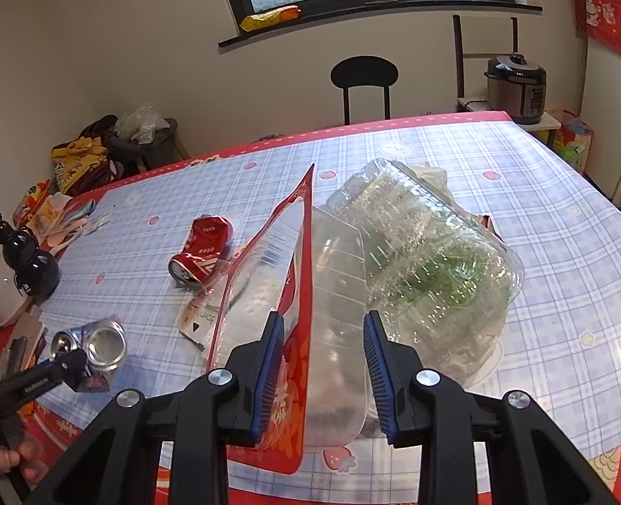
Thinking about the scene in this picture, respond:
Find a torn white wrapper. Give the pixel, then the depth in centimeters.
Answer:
[202,312], 35.1 centimeters

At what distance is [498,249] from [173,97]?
1487 mm

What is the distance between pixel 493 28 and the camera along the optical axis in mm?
997

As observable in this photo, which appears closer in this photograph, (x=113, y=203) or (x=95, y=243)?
(x=95, y=243)

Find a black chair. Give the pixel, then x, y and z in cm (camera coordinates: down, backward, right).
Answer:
[363, 79], at (-60.1, -95.6, 18.3)

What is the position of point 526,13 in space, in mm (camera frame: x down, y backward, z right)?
(-1165, -901, 1057)

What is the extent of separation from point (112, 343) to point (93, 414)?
16.6cm

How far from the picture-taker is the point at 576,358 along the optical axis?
0.21 meters

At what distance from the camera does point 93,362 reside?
23.7 centimetres

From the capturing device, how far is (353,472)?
217 millimetres

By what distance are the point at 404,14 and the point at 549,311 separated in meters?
1.33

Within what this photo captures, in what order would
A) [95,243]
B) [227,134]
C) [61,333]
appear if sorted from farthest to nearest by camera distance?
1. [227,134]
2. [95,243]
3. [61,333]

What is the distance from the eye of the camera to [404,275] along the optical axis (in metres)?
0.19

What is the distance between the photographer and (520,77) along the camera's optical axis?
0.85 metres

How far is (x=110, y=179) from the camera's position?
3.163ft

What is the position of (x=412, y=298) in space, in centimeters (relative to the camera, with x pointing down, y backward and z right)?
(2.9, -18.8, 6.4)

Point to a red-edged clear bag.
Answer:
(292, 256)

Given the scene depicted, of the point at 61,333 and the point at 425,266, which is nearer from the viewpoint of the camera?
the point at 425,266

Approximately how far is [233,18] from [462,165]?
46.35 inches

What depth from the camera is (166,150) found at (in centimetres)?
130.0

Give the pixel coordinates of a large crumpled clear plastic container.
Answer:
(424, 256)
